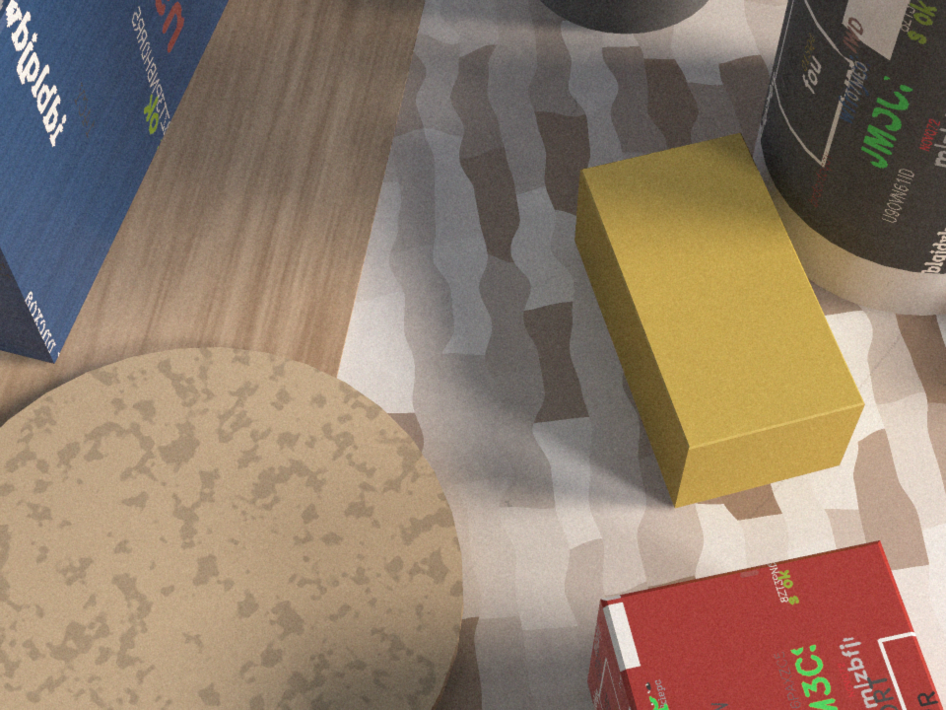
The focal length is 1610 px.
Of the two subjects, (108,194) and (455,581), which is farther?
(108,194)

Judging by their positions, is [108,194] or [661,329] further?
[108,194]

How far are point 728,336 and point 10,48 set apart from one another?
132 millimetres

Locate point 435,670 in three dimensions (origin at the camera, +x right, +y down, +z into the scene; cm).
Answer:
(-0.6, 5.4, 27.6)

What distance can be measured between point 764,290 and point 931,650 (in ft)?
0.228

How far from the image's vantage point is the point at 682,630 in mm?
242

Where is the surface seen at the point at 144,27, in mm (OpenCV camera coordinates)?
(-64, -64, 315)

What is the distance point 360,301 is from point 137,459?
0.054 m

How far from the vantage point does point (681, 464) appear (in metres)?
0.282

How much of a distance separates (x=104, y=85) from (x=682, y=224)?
0.111 metres

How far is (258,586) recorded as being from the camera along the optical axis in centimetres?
28.4

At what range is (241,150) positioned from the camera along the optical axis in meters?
0.337

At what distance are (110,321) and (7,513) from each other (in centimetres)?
4.5

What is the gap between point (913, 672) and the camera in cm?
23.8

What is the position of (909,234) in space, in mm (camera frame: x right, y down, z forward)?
(80, -22, 294)

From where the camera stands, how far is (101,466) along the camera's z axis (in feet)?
0.971

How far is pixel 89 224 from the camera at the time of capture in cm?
31.1

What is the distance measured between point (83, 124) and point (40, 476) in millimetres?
65

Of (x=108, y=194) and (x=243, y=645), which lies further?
(x=108, y=194)

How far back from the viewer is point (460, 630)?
0.284 meters

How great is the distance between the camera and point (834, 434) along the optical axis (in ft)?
0.940
